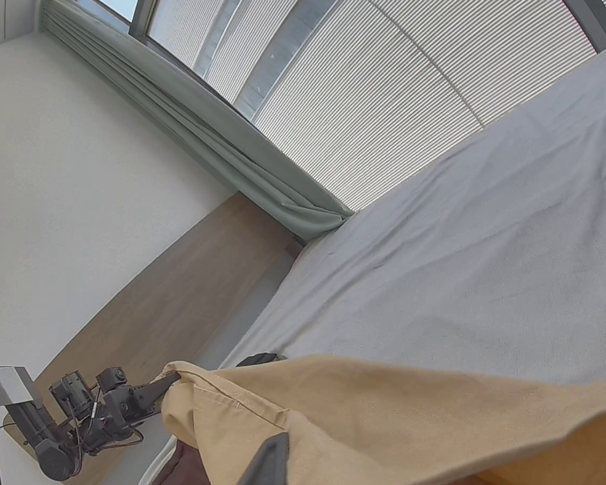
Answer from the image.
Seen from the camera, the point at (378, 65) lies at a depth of 1014 mm.
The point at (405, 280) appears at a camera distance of 498 mm.
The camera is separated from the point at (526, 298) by 259 mm.
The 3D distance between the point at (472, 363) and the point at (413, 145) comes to 1056 mm.
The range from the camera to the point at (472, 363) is 253 mm.
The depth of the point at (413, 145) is 1123 mm.
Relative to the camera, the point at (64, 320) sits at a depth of 772 mm.
